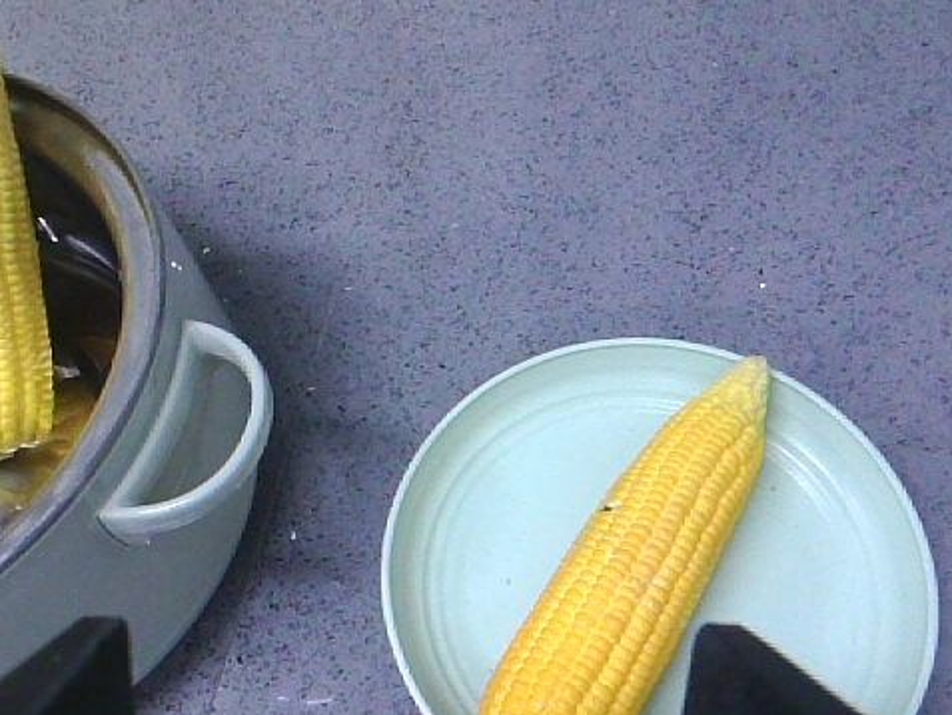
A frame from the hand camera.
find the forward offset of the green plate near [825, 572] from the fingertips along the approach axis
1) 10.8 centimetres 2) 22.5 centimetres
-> 2) 22.5 centimetres
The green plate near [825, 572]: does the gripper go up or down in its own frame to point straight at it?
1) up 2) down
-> 2) down
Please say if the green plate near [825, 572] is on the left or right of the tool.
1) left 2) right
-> 2) right
